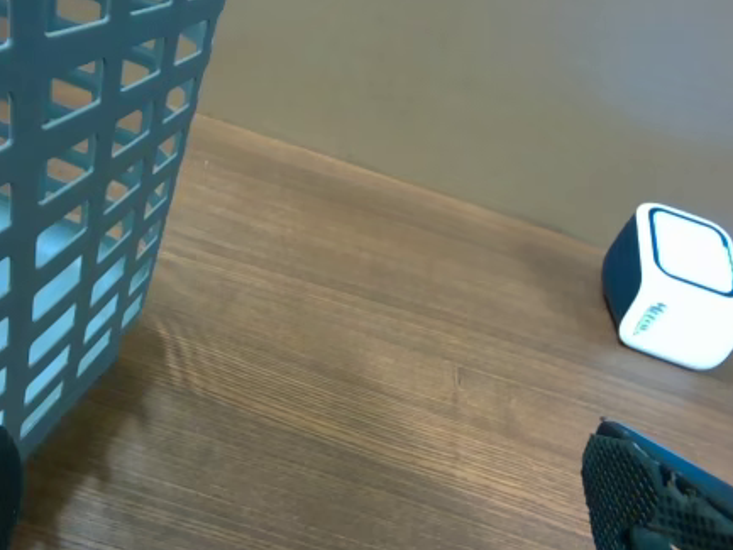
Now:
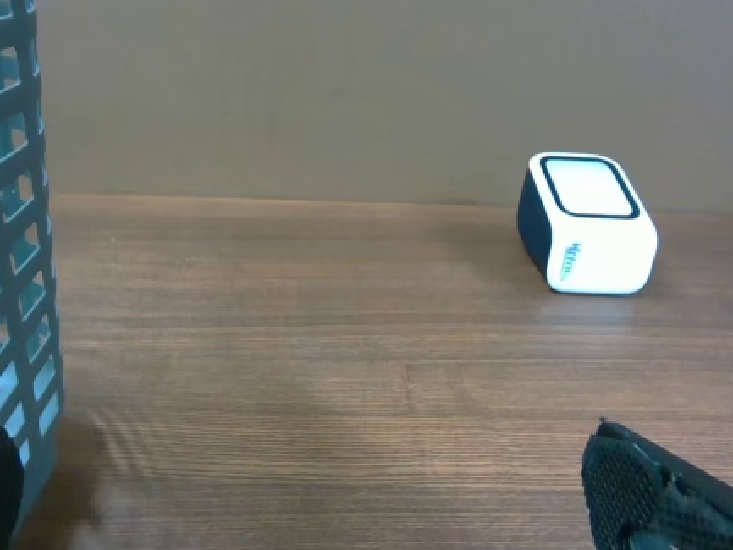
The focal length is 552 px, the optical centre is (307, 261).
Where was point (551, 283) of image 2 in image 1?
[621, 334]
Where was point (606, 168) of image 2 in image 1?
[718, 238]
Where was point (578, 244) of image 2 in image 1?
[663, 305]
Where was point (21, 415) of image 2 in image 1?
[114, 304]
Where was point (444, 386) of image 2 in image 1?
[491, 400]
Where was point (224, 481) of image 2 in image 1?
[266, 422]
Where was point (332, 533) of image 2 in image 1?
[356, 503]
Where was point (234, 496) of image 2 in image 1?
[273, 439]
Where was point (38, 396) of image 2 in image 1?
[130, 292]
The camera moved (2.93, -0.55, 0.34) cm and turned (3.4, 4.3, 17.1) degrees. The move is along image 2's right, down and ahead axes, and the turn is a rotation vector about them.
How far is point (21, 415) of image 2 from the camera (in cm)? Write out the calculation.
In image 1: (114, 304)
Lens distortion: small
With the camera's turn undone = (114, 304) rotated by (-3.4, -4.3, -17.1) degrees = (92, 402)
Disparity in x = 92 − 21 = 71 px
Pixels from centre = 92 − 307 = -215 px
Depth = (focal length × move right − pixels from centre × move ahead) ÷ disparity = (552 × 2.93 − (-215) × 0.34) ÷ 71 = (1617.36 − (-73.1)) ÷ 71 = 1690.46 ÷ 71 = 23.8 cm
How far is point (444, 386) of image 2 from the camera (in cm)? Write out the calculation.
In image 1: (491, 400)
Lens distortion: small
With the camera's turn undone = (491, 400) rotated by (-3.4, -4.3, -17.1) degrees = (486, 377)
Disparity in x = 486 − 444 = 42 px
Pixels from centre = 486 − 307 = 179 px
Depth = (focal length × move right − pixels from centre × move ahead) ÷ disparity = (552 × 2.93 − 179 × 0.34) ÷ 42 = (1617.36 − 60.86) ÷ 42 = 1556.5 ÷ 42 = 37.1 cm
